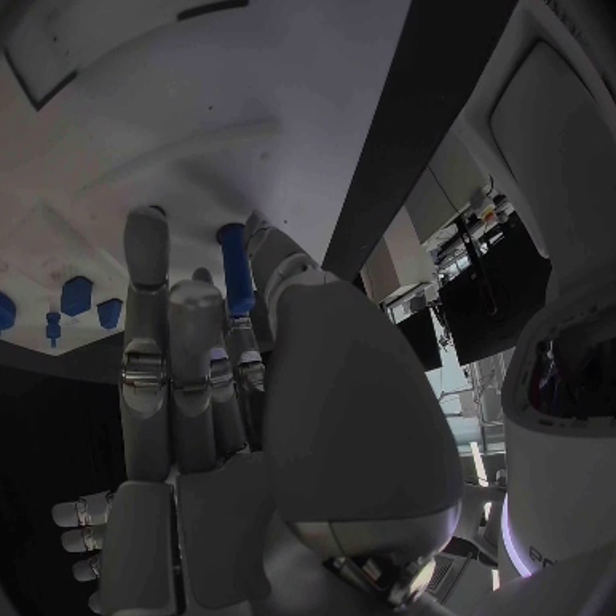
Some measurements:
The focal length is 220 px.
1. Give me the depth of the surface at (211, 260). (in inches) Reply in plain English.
The depth of the surface at (211, 260) is 5.8 inches.
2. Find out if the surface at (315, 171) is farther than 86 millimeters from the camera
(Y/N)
Y
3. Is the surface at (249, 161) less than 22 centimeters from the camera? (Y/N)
Y
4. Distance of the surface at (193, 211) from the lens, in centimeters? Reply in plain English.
From where the picture was taken, the surface at (193, 211) is about 10.3 centimeters away.
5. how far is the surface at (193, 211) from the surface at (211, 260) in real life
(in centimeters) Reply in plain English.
Measured in 3D, the distance from the surface at (211, 260) to the surface at (193, 211) is 4.9 centimeters.
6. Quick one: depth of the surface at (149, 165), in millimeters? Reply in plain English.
Measured from the camera, the surface at (149, 165) is 69 millimeters away.
